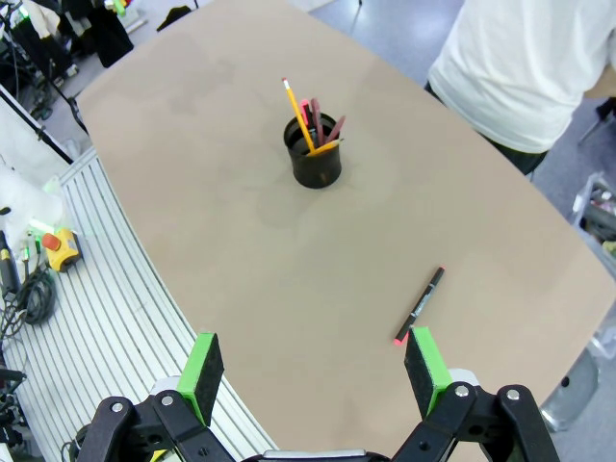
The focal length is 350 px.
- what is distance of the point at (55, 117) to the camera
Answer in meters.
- 2.052 m
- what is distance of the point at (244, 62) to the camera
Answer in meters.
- 0.705 m
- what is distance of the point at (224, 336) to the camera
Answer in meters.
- 0.507 m
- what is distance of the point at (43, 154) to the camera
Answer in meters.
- 1.025 m
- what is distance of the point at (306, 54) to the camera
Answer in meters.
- 0.691 m
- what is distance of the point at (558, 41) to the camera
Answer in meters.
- 0.413 m
